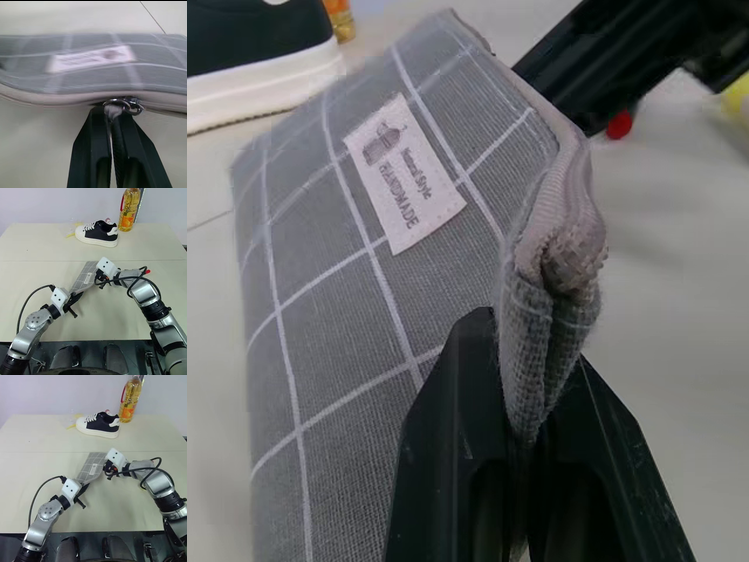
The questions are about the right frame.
Of pixel (418, 357) and pixel (388, 92), the camera is closer to pixel (418, 357).
From pixel (369, 526) to pixel (304, 493) it is 2 centimetres.
Of pixel (481, 409) and pixel (304, 493), nearest the camera position is pixel (481, 409).
The range from the camera to pixel (428, 199) is 13 centimetres.
The distance between the lens and pixel (336, 329) is 13 centimetres.
